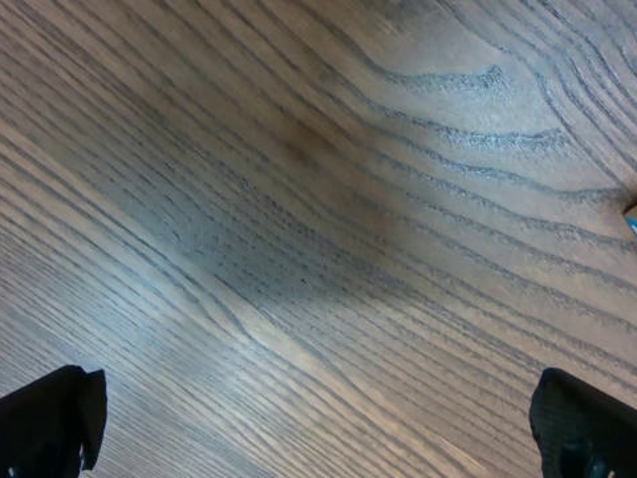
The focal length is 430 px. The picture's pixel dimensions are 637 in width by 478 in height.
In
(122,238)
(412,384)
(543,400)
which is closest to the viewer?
(543,400)

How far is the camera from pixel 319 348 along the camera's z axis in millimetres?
179

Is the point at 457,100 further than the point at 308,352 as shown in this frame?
No

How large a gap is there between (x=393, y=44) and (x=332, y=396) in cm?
14.1

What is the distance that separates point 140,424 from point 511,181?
0.629 feet

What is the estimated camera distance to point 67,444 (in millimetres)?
83

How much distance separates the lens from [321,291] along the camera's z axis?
0.169 m

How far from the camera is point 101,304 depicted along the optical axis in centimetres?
17.6

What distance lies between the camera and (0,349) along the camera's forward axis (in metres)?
0.187

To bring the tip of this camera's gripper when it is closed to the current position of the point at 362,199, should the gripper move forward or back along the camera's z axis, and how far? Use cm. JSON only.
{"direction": "forward", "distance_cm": 6.0}

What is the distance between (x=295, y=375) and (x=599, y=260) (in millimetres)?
126

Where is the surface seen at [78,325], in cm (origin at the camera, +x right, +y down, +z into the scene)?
(-10.3, 3.7, 18.0)

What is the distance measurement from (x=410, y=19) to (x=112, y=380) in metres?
0.188

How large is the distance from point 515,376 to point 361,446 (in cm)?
7.5

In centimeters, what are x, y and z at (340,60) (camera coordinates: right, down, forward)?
(0.7, -5.7, 13.8)

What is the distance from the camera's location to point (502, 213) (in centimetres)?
15.5

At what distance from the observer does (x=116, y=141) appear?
0.150 m

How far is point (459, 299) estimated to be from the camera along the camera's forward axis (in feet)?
0.553

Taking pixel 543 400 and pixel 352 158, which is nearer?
pixel 543 400

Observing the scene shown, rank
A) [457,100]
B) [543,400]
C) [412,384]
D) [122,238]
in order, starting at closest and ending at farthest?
[543,400]
[457,100]
[122,238]
[412,384]

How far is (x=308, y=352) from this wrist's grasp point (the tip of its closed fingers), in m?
0.087

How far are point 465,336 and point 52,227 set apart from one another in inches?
6.63

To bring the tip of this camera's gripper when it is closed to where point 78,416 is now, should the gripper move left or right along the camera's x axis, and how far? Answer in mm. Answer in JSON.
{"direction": "left", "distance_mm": 45}

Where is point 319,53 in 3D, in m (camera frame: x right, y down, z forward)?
(0.000, -0.059, 0.137)

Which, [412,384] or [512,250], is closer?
[512,250]

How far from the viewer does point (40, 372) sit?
19.0 cm

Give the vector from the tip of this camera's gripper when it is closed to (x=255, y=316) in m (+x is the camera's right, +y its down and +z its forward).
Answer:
(-0.021, -0.002, 0.080)
